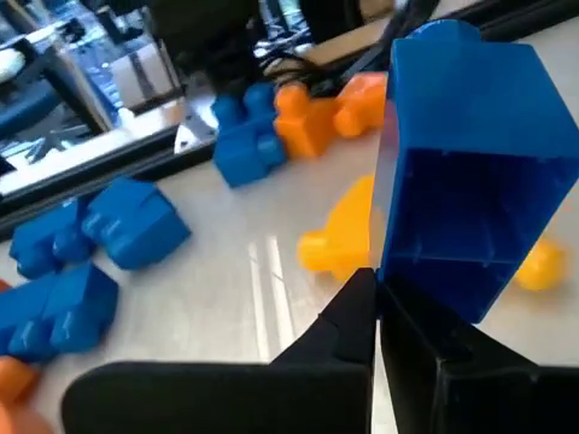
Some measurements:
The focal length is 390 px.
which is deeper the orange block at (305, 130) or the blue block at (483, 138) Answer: the orange block
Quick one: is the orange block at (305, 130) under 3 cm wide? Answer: no
